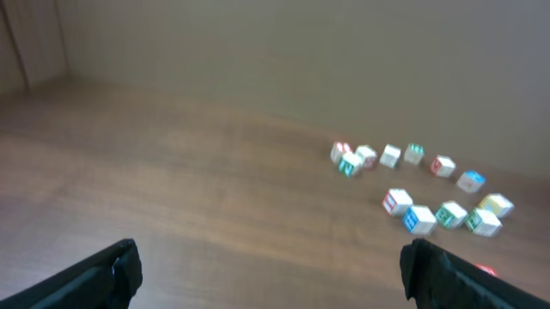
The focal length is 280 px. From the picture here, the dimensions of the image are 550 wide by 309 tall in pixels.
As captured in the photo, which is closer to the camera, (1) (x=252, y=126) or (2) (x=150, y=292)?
(2) (x=150, y=292)

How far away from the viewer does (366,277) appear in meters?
0.339

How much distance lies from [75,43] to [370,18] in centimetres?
64.2

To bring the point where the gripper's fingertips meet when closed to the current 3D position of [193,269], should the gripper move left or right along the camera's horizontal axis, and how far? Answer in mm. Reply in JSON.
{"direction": "left", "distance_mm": 89}

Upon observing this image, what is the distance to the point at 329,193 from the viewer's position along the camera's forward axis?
18.00 inches

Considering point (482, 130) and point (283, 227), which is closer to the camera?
point (283, 227)

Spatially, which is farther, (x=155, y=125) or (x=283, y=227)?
(x=155, y=125)

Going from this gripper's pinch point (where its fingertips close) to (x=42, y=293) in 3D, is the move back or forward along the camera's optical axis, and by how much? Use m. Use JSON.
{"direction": "back", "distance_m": 0.036}

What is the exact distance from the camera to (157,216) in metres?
0.357

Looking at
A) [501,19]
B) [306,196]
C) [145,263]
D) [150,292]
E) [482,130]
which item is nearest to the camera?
[150,292]

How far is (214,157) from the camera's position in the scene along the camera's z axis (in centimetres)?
48.3

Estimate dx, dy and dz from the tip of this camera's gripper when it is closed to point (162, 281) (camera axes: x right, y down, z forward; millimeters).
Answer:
(-117, 98, 195)

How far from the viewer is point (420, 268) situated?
0.291 ft

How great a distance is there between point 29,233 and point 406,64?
2.159 feet

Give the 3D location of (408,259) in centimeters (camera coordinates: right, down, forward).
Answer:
(4.6, 3.6, 9.6)

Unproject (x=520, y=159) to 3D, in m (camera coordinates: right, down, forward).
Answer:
(0.568, 0.009, 0.639)

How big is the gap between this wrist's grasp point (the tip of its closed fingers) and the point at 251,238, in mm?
272

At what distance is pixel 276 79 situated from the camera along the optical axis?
614 millimetres

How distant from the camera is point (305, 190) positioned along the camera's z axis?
17.89 inches

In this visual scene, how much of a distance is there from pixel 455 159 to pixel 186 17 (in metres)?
0.680

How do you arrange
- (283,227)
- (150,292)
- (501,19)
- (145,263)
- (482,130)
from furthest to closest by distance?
(482,130) > (501,19) > (283,227) > (145,263) > (150,292)

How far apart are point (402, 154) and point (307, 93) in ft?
0.824

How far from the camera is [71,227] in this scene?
321mm

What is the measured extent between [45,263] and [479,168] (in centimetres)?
79.5

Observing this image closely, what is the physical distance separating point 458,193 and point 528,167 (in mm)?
272

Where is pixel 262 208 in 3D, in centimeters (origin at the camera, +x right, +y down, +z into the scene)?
(-1.8, 7.6, 40.4)

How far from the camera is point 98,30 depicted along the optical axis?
0.604 meters
